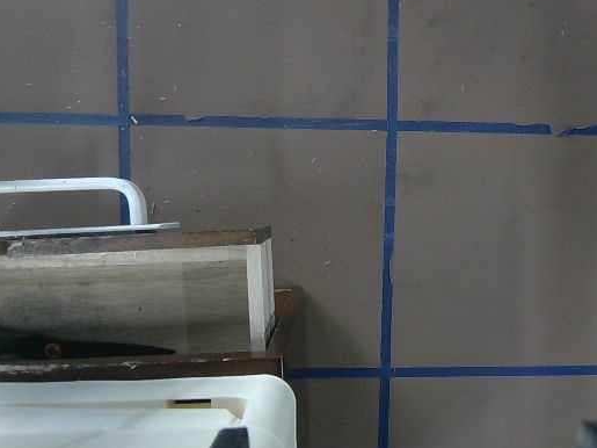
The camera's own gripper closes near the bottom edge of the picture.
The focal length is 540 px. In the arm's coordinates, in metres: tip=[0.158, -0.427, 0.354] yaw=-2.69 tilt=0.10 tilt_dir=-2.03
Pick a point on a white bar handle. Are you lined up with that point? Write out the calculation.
White bar handle: at (72, 183)
Spot straight below the gripper: (355, 288)
Gap right in the image ≈ -0.257 m
Gap up in the image ≈ 0.103 m
Image right, in the arm's axes = (cos(yaw), sin(yaw)) = (cos(-2.69), sin(-2.69)) = (-0.900, -0.436)
Image up, in the arm's axes = (-sin(yaw), cos(yaw)) = (0.436, -0.900)
Move = gap right × image right + gap up × image up = -0.257 × (-0.900, -0.436) + 0.103 × (0.436, -0.900) = (0.276, 0.019) m
Goal = tip + move = (0.158, -0.427) + (0.276, 0.019) = (0.434, -0.408) m
Length of the move = √(0.276² + 0.019²) = 0.277 m
Lined up (within 0.02 m)? 0.277 ≥ 0.02, so no
